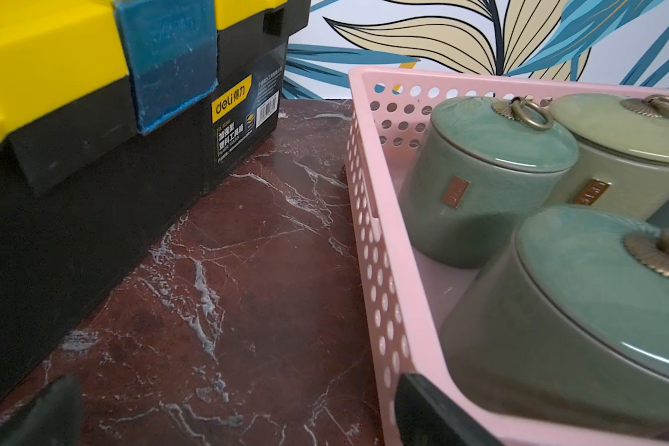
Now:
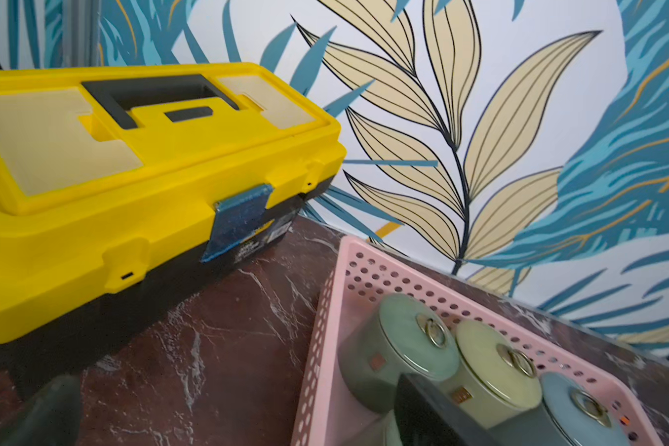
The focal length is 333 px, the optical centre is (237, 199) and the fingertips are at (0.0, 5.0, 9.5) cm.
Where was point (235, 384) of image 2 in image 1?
[268, 303]
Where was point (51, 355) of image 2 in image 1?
out of view
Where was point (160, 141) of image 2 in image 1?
out of view
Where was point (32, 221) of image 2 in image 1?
out of view
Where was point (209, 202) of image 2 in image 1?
[98, 0]
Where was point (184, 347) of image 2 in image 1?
[185, 283]
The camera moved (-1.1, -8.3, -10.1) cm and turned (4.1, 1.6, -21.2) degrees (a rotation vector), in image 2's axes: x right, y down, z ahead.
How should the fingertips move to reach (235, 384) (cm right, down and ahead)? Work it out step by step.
Match in image 1: (268, 303)
Lens distortion: small, but non-square pixels can throw off triangulation
Depth by eye ≈ 31.5 cm
Right of the camera ≈ -0.2 cm
Down from the camera ≈ 16.4 cm
From the fingertips = (right, down, depth) − fingertips = (-0.2, 16.4, 31.5) − (0.0, 5.0, 9.5) = (-0.2, 11.4, 22.0) cm
Between the fingers? no
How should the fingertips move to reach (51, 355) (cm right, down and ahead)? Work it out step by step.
Match in image 1: out of view, so can't triangulate
Depth by eye ≈ 21.5 cm
Right of the camera ≈ -12.1 cm
Down from the camera ≈ 9.5 cm
From the fingertips = (right, down, depth) − fingertips = (-12.1, 9.5, 21.5) − (0.0, 5.0, 9.5) = (-12.1, 4.5, 12.0) cm
Between the fingers? no
